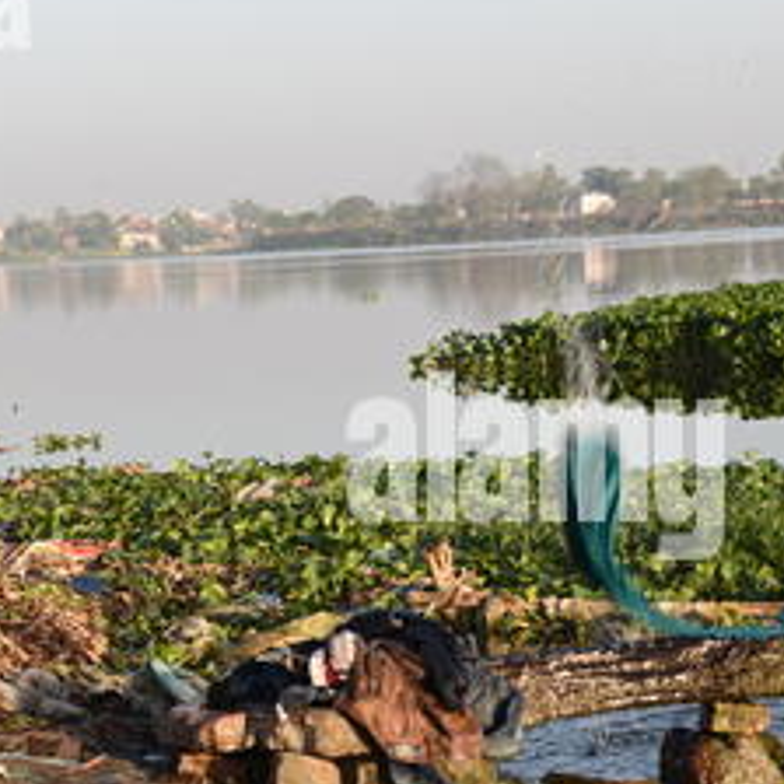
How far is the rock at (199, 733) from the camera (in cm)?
713.3
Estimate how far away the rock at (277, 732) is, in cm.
706.2
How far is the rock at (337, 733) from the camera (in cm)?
703.1
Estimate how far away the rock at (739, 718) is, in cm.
750.0
